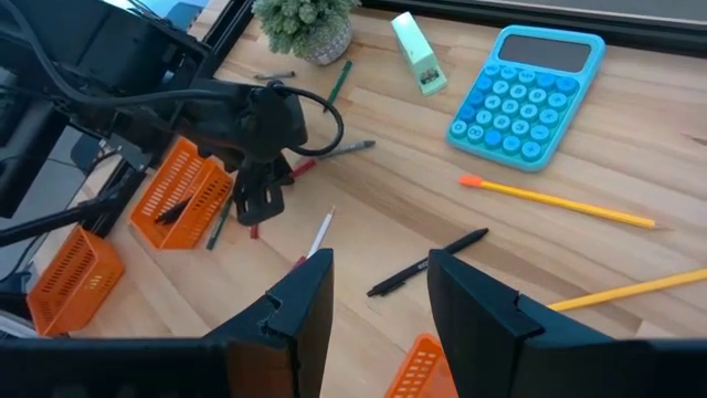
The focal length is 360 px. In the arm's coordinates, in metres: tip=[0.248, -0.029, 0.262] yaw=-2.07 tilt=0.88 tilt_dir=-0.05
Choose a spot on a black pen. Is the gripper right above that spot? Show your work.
Black pen: pixel (393, 282)
Spot straight below the gripper: (500, 325)
Offset right in the picture ≈ -0.100 m
Offset up in the picture ≈ 0.048 m
Picture right, in the arm's axes = (cos(yaw), sin(yaw)) = (cos(-2.07), sin(-2.07)) = (-0.479, -0.878)
Picture up, in the arm's axes = (-sin(yaw), cos(yaw)) = (0.878, -0.479)
Move = offset right × picture right + offset up × picture up = -0.100 × (-0.479, -0.878) + 0.048 × (0.878, -0.479) = (0.090, 0.065) m
Goal = tip + move = (0.248, -0.029) + (0.090, 0.065) = (0.338, 0.036) m
Length of the move = √(0.090² + 0.065²) = 0.111 m
Lined up (within 0.02 m)? 0.111 ≥ 0.02, so no
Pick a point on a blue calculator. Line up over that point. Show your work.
Blue calculator: pixel (512, 121)
Spot straight below the gripper: (500, 325)
Offset right in the picture ≈ 0.047 m
Offset up in the picture ≈ 0.201 m
Picture right, in the arm's axes = (cos(yaw), sin(yaw)) = (cos(-2.07), sin(-2.07)) = (-0.479, -0.878)
Picture up, in the arm's axes = (-sin(yaw), cos(yaw)) = (0.878, -0.479)
Move = offset right × picture right + offset up × picture up = 0.047 × (-0.479, -0.878) + 0.201 × (0.878, -0.479) = (0.154, -0.138) m
Goal = tip + move = (0.248, -0.029) + (0.154, -0.138) = (0.402, -0.167) m
Length of the move = √(0.154² + (-0.138)²) = 0.207 m
Lined up before the move (within 0.02 m)? 0.207 ≥ 0.02, so no
